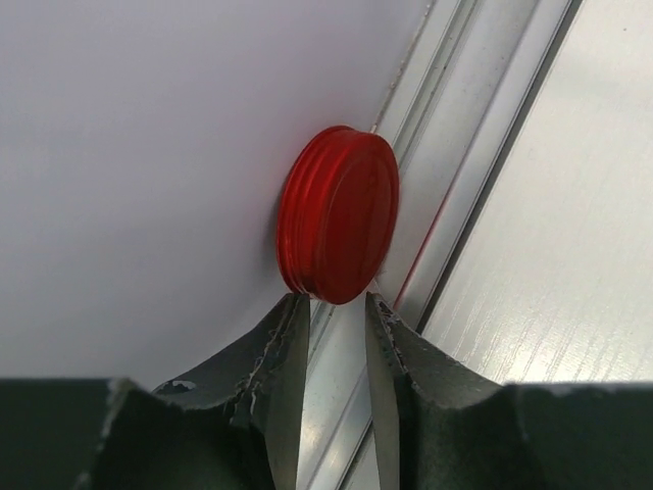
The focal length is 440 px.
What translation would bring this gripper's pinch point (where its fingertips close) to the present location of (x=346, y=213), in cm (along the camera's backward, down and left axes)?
(1.0, -3.0, -0.3)

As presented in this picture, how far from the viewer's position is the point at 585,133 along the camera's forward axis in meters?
0.130

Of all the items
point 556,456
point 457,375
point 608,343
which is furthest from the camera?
point 608,343

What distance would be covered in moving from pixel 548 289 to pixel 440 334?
3.5cm

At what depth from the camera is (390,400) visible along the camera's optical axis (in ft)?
0.252

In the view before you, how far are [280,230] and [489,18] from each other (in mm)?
99

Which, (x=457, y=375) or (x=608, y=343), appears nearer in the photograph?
(x=457, y=375)

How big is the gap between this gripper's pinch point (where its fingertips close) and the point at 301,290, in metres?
0.013

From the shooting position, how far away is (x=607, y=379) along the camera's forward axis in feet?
0.416

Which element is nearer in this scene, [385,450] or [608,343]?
[385,450]

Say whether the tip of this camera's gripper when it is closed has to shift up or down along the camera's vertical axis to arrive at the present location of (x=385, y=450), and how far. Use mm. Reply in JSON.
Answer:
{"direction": "down", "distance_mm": 20}

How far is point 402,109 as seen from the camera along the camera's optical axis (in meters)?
0.157

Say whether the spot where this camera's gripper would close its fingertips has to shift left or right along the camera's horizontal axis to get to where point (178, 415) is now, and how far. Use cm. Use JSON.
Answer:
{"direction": "left", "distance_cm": 1.7}

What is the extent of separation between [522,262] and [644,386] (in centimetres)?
10.6

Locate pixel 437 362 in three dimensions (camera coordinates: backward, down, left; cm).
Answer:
(-8.6, 2.3, -2.2)

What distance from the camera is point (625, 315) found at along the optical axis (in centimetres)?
12.4

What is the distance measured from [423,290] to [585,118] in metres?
0.072

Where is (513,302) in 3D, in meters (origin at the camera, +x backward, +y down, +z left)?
(-0.133, 0.018, -0.057)

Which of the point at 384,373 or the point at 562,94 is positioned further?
the point at 562,94

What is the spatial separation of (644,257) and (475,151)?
2.30 inches

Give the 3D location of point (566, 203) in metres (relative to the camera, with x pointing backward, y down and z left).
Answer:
(-0.131, -0.012, -0.072)

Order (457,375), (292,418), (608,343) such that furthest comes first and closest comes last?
1. (608,343)
2. (292,418)
3. (457,375)

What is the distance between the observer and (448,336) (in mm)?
137

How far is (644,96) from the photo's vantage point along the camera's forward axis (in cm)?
12.7

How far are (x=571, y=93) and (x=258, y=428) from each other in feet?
0.428

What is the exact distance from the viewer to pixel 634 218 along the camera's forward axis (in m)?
0.125

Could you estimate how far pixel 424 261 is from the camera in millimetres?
147
